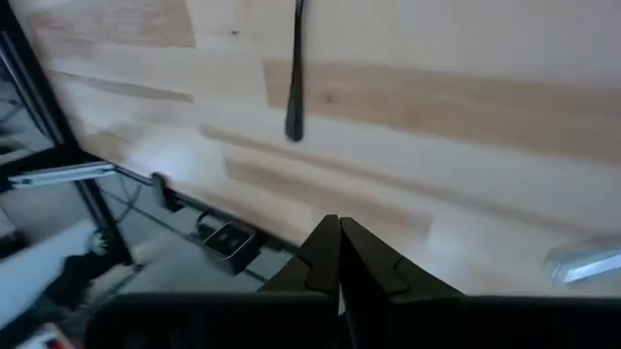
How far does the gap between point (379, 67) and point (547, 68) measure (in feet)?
0.274

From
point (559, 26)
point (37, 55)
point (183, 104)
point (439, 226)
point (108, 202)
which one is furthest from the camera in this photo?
point (108, 202)

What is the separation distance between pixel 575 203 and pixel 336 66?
0.156 meters

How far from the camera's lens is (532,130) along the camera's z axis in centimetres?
16.1

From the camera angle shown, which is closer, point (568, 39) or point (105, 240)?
point (568, 39)

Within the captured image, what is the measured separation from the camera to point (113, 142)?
47.6 centimetres

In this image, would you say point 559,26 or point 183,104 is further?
point 183,104

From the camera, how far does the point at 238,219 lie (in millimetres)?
367

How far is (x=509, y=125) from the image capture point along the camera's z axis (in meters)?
0.166

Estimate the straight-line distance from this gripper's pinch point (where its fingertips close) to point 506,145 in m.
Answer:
0.120

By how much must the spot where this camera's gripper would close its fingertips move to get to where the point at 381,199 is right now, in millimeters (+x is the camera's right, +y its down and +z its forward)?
(42, -1, 128)

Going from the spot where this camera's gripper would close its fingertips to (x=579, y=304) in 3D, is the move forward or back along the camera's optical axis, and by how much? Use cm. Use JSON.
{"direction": "back", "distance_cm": 7.4}

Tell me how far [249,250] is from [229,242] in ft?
0.075

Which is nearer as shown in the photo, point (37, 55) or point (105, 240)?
point (37, 55)

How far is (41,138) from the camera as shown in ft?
1.951

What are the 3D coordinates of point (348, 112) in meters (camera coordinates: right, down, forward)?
(0.026, -0.044, 0.218)

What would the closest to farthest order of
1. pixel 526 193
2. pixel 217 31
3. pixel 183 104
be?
pixel 526 193 → pixel 217 31 → pixel 183 104

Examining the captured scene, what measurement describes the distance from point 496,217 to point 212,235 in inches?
10.60

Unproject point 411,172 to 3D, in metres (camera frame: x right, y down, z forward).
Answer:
(0.068, -0.003, 0.212)

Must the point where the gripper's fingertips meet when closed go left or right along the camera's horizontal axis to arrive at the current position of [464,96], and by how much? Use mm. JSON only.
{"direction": "right", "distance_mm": 73}

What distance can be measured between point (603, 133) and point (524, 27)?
6.1 cm

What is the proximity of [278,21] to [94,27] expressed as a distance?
26.9cm

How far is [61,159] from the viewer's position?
0.552 metres

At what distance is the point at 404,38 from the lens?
17.5 cm

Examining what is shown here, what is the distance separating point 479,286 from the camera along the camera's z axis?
0.223 metres

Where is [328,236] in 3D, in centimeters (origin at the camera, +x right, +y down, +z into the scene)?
(0.5, 1.6, 8.5)

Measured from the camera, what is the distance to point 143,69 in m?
0.336
